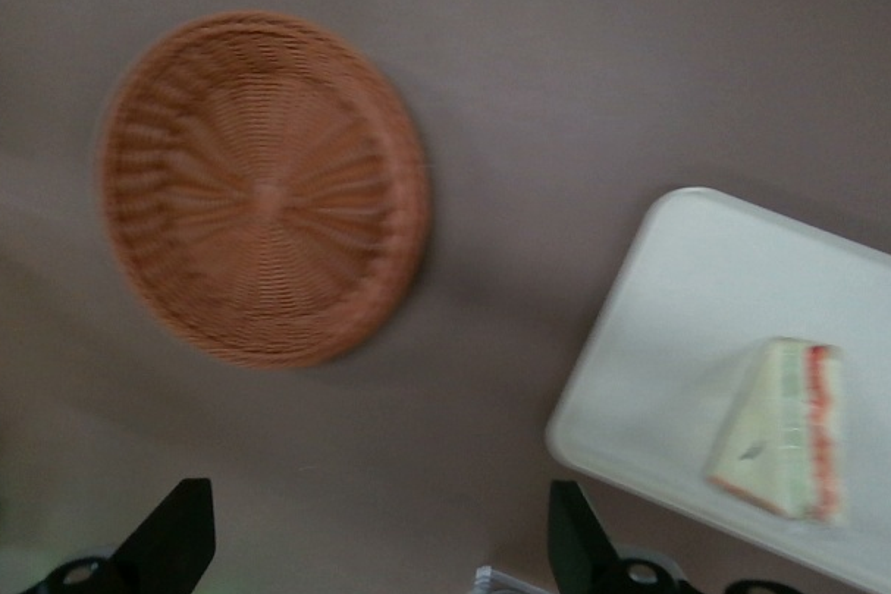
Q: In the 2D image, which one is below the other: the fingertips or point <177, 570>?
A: In the 2D image, point <177, 570> is below the fingertips.
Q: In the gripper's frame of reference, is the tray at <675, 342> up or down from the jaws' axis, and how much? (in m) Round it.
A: Go 0.03 m down.
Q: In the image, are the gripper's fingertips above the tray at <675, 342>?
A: No.
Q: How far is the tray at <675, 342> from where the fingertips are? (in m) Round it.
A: Looks like 0.39 m.
